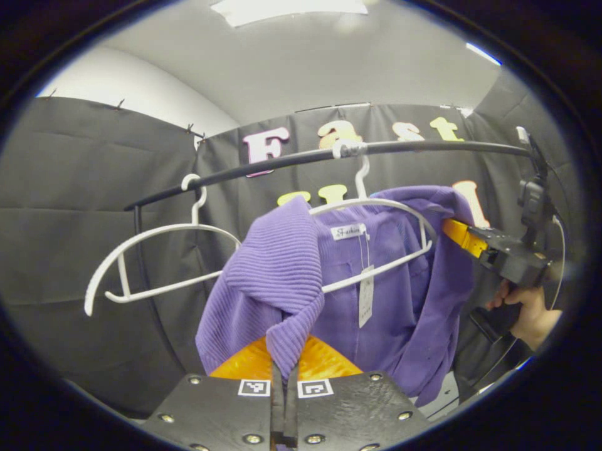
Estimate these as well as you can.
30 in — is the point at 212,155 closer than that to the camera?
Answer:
no
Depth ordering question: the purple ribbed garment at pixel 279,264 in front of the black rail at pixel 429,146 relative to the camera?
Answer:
yes
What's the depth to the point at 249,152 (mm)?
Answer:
1132
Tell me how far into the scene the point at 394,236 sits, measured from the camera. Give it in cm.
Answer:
27.5
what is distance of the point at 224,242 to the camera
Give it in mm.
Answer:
1021
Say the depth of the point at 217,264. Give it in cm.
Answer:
100.3
